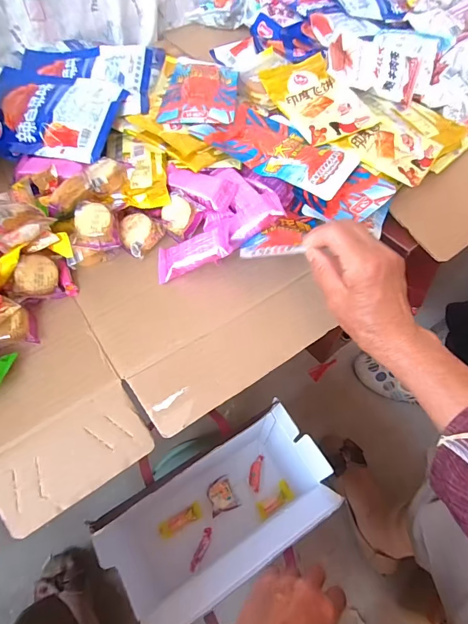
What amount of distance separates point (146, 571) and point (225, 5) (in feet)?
3.126

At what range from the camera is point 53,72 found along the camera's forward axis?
1.675 feet

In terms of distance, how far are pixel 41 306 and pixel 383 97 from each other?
20.61 inches

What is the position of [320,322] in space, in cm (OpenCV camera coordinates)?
(9.1, 1.1, 39.3)

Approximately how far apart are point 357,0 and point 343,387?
0.733 meters

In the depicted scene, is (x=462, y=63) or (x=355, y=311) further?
(x=462, y=63)

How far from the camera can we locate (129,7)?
628 millimetres

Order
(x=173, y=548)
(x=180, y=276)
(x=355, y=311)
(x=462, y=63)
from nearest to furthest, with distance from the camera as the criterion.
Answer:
1. (x=355, y=311)
2. (x=180, y=276)
3. (x=462, y=63)
4. (x=173, y=548)

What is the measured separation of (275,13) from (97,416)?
0.723 metres

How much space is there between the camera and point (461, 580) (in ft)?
1.204

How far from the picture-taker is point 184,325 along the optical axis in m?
0.395

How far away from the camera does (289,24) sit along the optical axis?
2.169 feet

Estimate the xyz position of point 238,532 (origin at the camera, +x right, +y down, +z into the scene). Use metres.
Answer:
(0.007, 0.366, 0.623)

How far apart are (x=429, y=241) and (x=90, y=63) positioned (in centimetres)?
49.6

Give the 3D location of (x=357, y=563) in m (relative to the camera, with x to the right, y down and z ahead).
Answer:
(0.227, 0.465, 0.693)

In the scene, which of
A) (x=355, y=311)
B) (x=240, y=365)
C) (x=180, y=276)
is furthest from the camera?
(x=180, y=276)

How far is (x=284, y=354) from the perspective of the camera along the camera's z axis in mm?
383

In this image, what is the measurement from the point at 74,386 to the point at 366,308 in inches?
10.83

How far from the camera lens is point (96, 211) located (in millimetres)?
403

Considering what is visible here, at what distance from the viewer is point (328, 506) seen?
17.10 inches

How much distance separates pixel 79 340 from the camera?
1.240 feet

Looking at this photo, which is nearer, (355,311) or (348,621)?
(355,311)

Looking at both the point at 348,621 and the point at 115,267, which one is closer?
the point at 115,267
